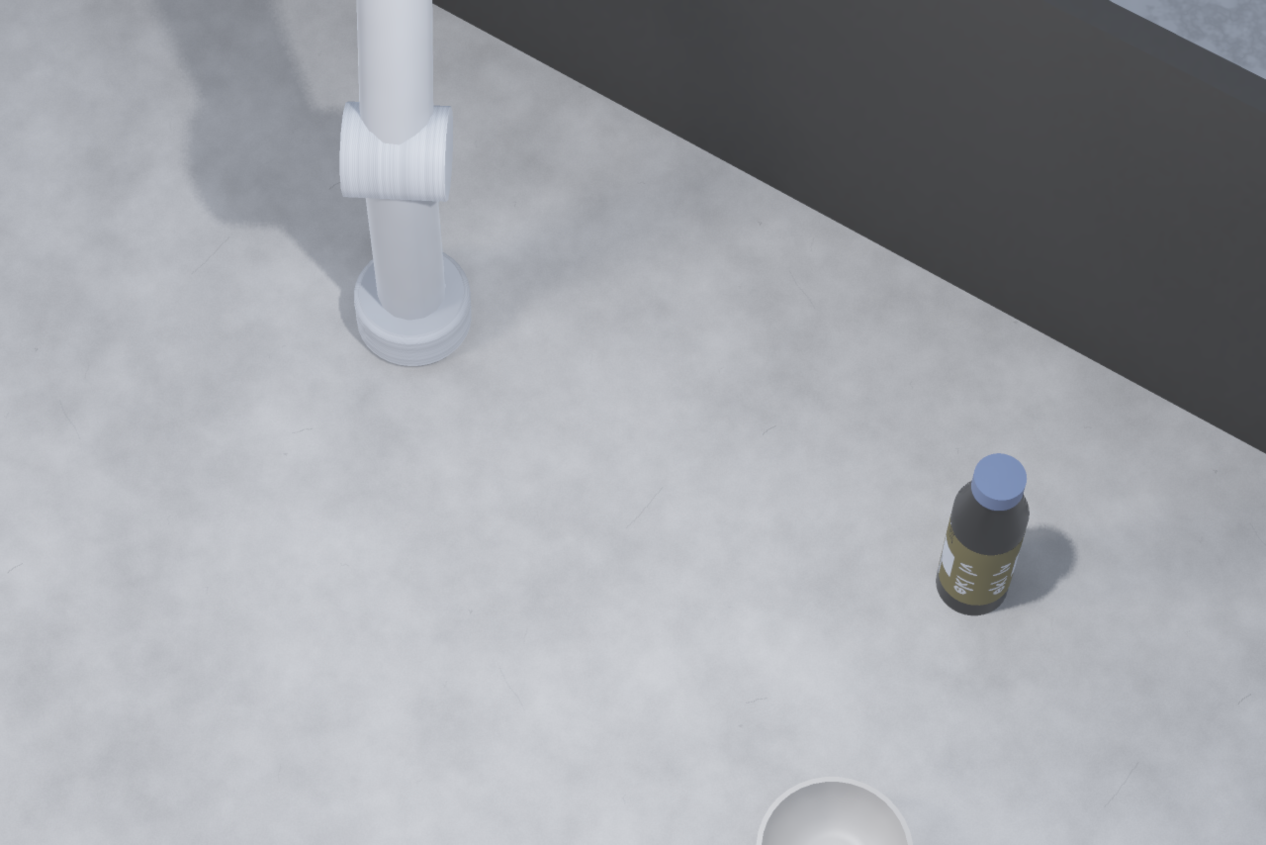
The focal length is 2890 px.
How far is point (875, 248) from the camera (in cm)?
186.9
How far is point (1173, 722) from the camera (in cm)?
171.1
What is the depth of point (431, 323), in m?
1.797
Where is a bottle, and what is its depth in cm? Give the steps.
Position in the image: (984, 536)
Endpoints: (949, 525), (1021, 543)
Span in pixels = sqrt((1021 - 949)^2 + (543 - 525)^2) = 74 px
True span ≈ 4.2 cm
Distance = focal length * true span / span in pixels = 2890 * 4.2 / 74 = 164.0 cm
